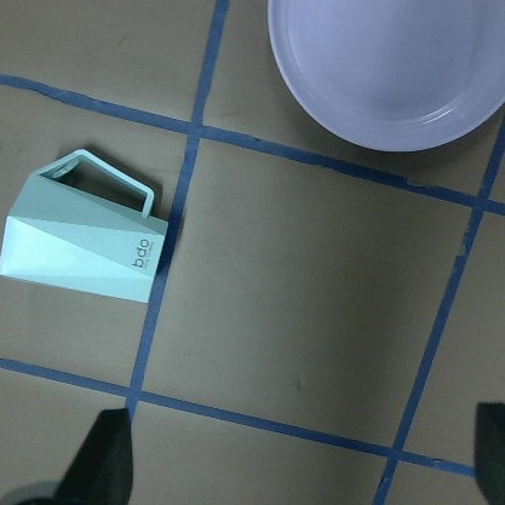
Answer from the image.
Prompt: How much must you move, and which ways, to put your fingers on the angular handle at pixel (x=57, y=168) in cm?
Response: left 16.7 cm, up 6.3 cm, forward 27.8 cm

